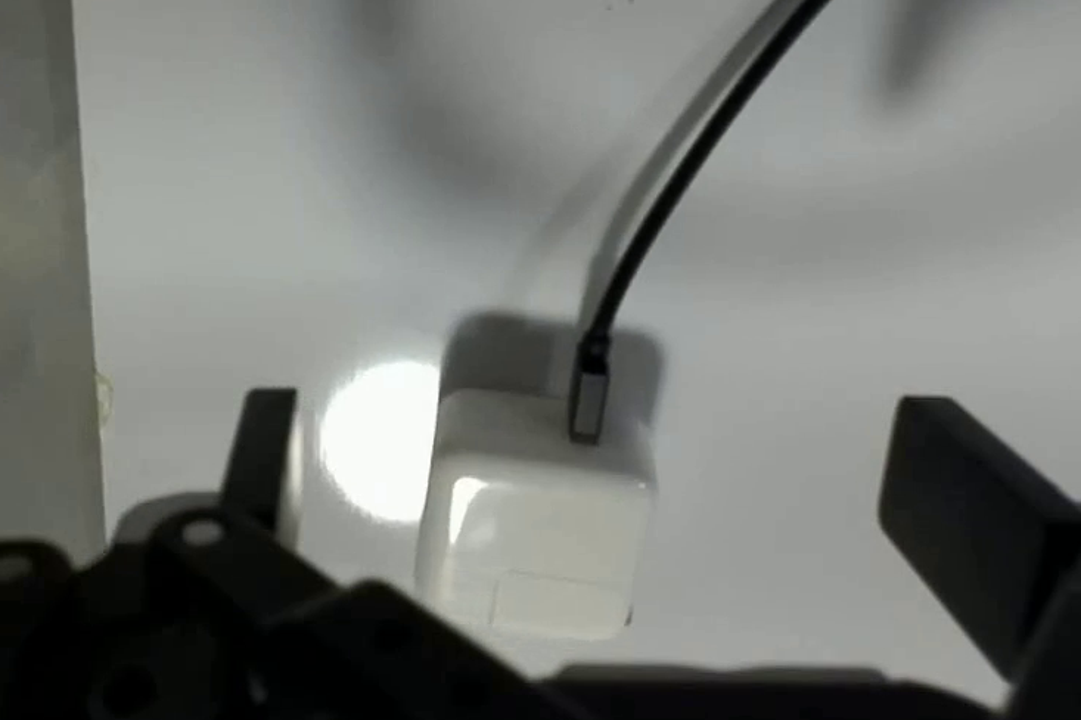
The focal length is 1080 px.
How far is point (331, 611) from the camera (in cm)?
9.5
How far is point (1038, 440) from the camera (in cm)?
22.7
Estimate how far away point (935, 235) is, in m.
0.211
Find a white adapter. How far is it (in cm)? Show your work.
Position in the image: (539, 502)
Edge pixels: (518, 631), (556, 398)
Apparent size = sqrt((556 - 518)**2 + (631 - 398)**2) = 236 px
Real size ~ 4.8 cm
Depth = focal length * real size / apparent size = 1080 * 4.8 / 236 = 22.0 cm
